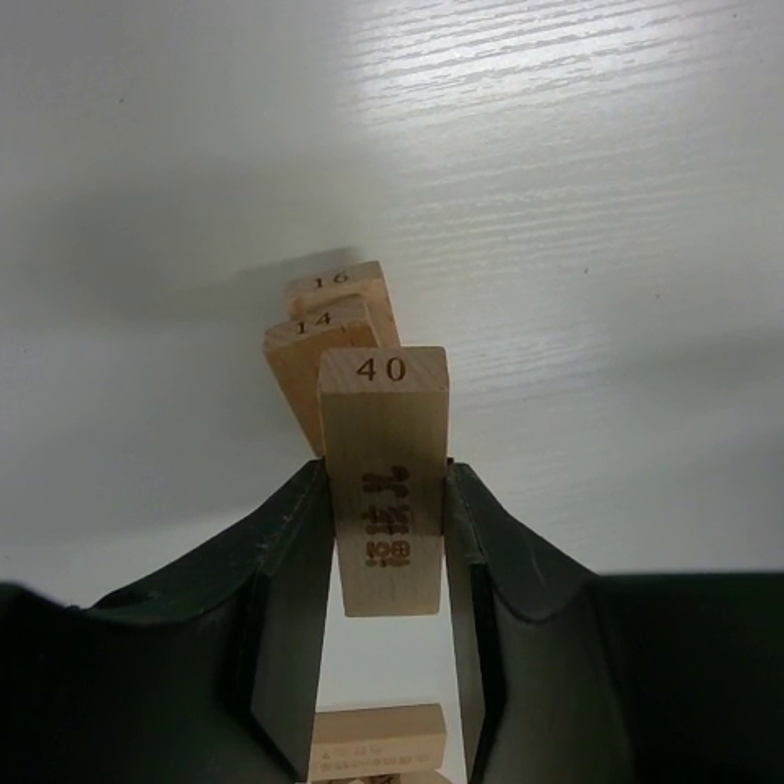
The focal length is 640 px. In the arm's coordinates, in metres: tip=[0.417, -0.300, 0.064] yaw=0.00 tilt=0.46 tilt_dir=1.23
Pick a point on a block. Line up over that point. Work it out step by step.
Block: at (383, 396)
Spot straight below the gripper: (387, 472)
Gap right in the image ≈ -0.002 m
Gap up in the image ≈ 0.029 m
Image right, in the arm's axes = (cos(yaw), sin(yaw)) = (cos(0.00), sin(0.00)) = (1.000, 0.000)
Image up, in the arm's axes = (-sin(yaw), cos(yaw)) = (0.000, 1.000)
Move = gap right · image right + gap up · image up = -0.002 · (1.000, 0.000) + 0.029 · (0.000, 1.000) = (-0.002, 0.029) m
Goal = tip + move = (0.417, -0.300) + (-0.002, 0.029) = (0.415, -0.271) m
Distance to move = √((-0.002)² + 0.029²) = 0.029 m
Lined up to begin with (within 0.02 m)? 0.029 ≥ 0.02, so no
